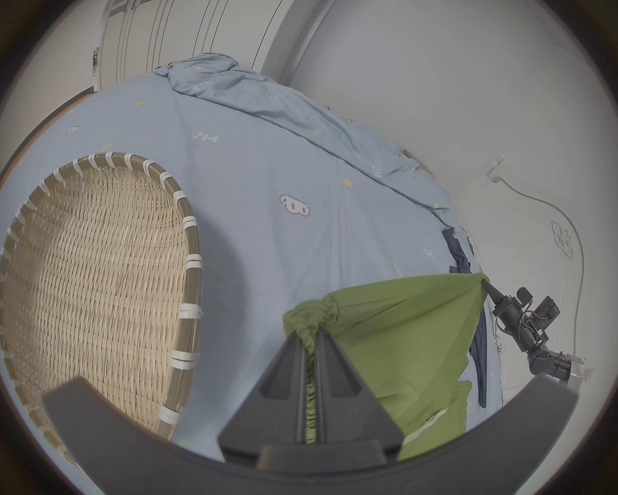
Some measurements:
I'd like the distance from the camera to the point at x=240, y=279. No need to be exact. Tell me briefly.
Approximately 7 in.
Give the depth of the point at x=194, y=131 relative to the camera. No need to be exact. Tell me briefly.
10 in, roughly.
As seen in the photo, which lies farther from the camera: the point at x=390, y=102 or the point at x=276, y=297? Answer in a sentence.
The point at x=390, y=102 is farther.
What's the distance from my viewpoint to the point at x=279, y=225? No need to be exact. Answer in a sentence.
It's roughly 9 in from the lens.
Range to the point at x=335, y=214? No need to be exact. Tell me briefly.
Estimated at 12 in.
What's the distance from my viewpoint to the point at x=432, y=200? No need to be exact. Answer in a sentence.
The point at x=432, y=200 sits about 24 in away.
